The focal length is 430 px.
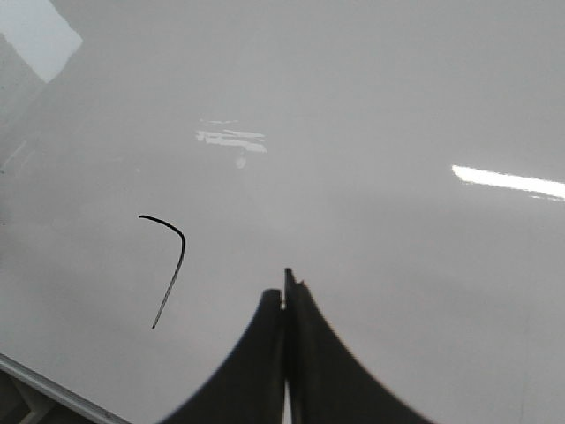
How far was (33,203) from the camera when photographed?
0.511 metres

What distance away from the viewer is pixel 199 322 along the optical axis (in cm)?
41.7

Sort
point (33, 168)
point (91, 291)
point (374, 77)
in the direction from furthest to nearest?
point (33, 168) → point (91, 291) → point (374, 77)

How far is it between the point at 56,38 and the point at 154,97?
15.9cm

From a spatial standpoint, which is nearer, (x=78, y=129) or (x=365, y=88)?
(x=365, y=88)

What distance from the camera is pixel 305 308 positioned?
0.100 m

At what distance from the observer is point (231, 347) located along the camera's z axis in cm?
40.2

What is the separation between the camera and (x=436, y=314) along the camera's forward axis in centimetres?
32.7

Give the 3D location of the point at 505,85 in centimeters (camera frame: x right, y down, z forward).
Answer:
(15.9, -8.2, 31.0)

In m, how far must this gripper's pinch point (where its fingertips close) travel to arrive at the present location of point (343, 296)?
0.249

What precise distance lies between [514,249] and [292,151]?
0.185 meters

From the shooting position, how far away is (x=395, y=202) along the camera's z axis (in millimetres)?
339

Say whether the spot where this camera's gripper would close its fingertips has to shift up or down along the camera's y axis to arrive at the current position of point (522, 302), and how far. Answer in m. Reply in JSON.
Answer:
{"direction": "down", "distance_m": 0.038}

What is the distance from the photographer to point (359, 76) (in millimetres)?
353

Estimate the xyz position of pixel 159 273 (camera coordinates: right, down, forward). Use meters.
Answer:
(-0.122, 0.073, 0.442)

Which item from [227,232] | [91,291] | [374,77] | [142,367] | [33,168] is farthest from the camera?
[33,168]

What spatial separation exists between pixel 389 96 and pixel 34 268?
438 mm

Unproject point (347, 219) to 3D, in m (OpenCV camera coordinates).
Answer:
(0.055, 0.014, 0.355)

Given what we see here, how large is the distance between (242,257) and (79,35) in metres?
0.312

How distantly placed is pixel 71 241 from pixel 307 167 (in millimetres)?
292

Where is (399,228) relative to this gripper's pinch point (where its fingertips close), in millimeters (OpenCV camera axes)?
(90, -11, 221)

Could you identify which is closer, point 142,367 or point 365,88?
point 365,88

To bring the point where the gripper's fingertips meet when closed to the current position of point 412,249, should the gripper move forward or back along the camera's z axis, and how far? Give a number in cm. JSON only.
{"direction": "forward", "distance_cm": 21.7}

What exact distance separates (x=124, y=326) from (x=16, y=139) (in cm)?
26.1

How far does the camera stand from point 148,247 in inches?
17.63

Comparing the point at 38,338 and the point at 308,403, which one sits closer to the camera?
the point at 308,403

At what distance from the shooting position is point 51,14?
1.646 feet
